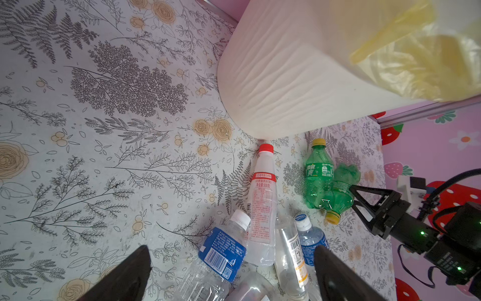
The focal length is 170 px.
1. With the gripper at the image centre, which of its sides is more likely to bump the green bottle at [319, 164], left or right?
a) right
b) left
a
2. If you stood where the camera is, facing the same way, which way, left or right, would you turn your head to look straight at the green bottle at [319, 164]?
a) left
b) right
b
